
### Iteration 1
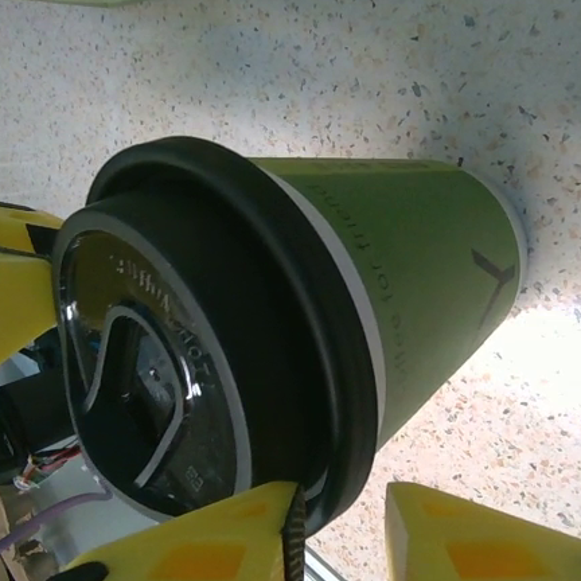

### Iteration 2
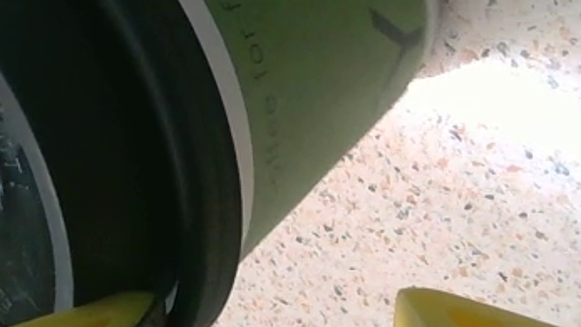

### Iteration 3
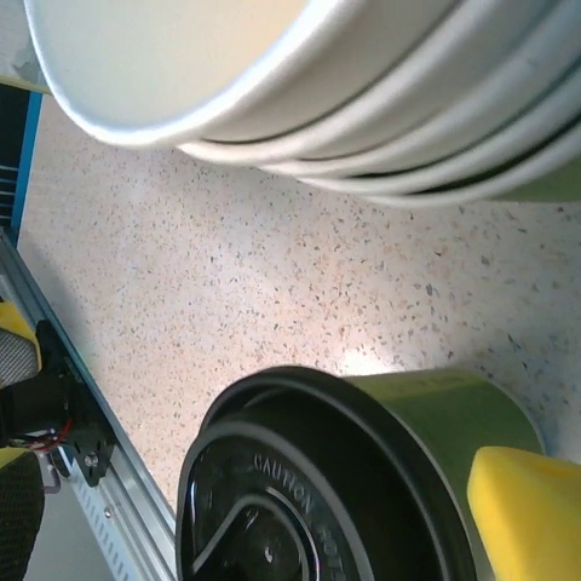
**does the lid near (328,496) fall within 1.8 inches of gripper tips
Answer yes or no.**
Yes

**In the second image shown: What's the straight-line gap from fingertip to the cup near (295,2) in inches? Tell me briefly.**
Close to 2.0 inches.

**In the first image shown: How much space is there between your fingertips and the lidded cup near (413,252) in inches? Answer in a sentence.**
The lidded cup near (413,252) is 2.1 inches away.

